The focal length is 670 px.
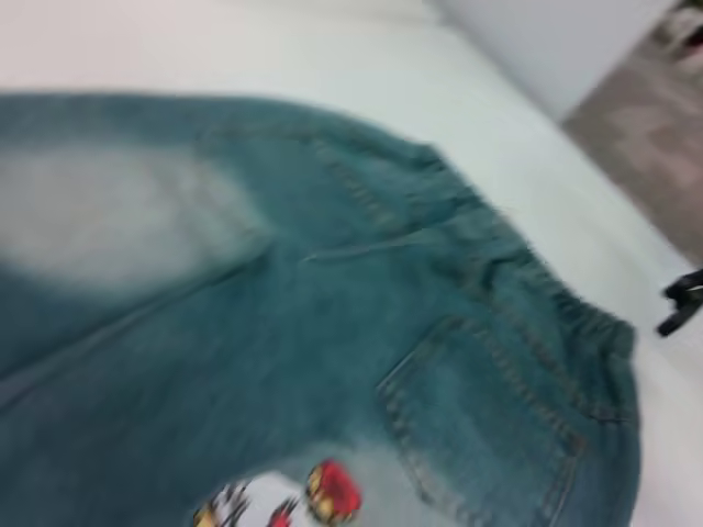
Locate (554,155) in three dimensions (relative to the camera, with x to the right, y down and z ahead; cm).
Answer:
(25.3, -13.5, 81.2)

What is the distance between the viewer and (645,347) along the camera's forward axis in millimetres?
611

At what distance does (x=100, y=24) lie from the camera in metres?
0.45

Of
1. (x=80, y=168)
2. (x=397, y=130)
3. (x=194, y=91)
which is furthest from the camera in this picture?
(x=397, y=130)

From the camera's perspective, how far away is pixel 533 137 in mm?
813

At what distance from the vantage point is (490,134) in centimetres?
74.2

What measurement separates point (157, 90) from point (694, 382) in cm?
53.1

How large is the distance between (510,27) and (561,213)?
1.133ft

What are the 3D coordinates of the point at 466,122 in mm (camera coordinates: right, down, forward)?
(132, -156, 723)

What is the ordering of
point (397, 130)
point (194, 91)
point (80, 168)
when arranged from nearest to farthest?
point (80, 168)
point (194, 91)
point (397, 130)

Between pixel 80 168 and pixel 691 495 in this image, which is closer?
pixel 80 168

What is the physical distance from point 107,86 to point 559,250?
432mm

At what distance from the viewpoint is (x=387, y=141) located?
21.61 inches

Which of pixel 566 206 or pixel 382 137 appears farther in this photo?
pixel 566 206

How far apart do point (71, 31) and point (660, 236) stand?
0.71 metres

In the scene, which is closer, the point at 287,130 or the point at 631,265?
the point at 287,130

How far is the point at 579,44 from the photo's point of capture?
2.869 ft

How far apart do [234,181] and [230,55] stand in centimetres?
17.3

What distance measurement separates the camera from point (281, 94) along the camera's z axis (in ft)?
1.75

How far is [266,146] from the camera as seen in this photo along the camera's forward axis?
1.468 feet

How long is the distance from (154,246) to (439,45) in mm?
612

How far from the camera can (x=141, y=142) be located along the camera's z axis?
0.38 meters

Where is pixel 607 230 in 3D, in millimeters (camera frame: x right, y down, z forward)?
(294, -41, 752)
